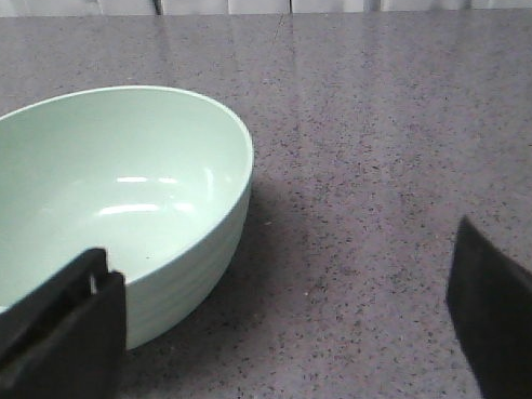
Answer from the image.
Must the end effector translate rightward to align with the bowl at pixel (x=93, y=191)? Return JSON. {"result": false}
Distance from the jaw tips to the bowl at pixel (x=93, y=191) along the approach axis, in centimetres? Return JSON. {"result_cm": 26.1}
